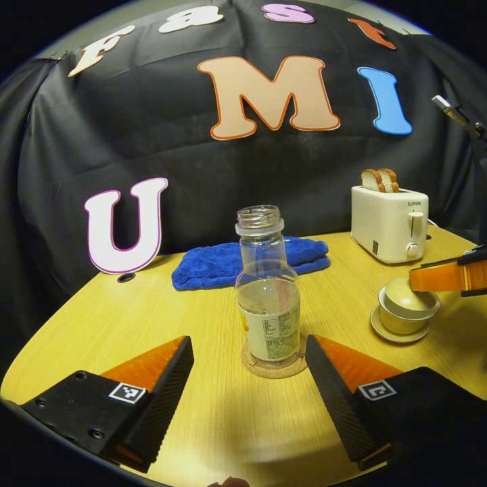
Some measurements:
Estimate the bottle's real width, not how big it looks in the image. Round it. It measures about 5cm.
Report the point-to-point distance between the round cork coaster at pixel (x=292, y=369) and the blue towel at pixel (x=208, y=269). Round it. Approximately 28cm.
If I'm looking through this camera, how far away is the white toaster? Round it. Maybe 35cm.
Tell me the distance from the camera to the blue towel. Round it. 43cm or so.
